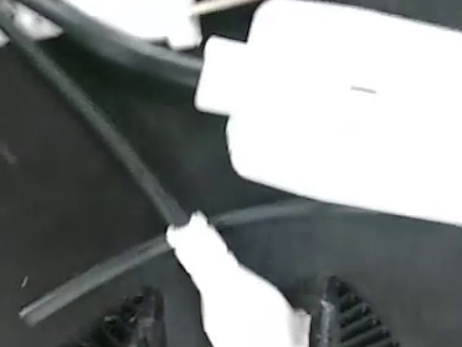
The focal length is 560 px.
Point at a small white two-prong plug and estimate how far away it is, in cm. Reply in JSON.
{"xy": [249, 322], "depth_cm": 13.0}
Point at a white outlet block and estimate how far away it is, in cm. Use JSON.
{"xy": [379, 111], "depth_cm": 9.6}
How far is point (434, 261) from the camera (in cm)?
13.4
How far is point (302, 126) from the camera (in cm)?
9.8
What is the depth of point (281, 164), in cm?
10.2
